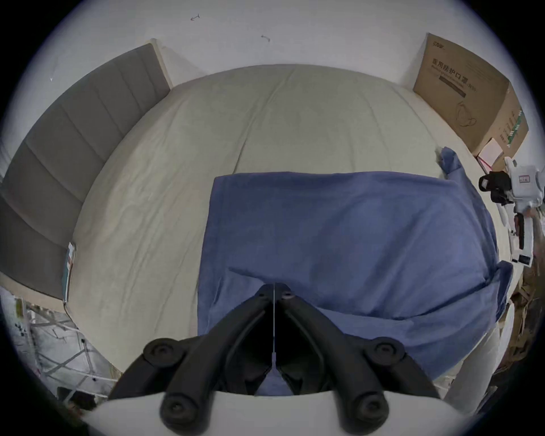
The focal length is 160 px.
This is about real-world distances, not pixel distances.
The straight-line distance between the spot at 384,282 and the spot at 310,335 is 14.8 centimeters.
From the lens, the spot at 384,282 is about 14.9 centimeters away.
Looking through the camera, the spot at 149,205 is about 22.1 centimeters away.
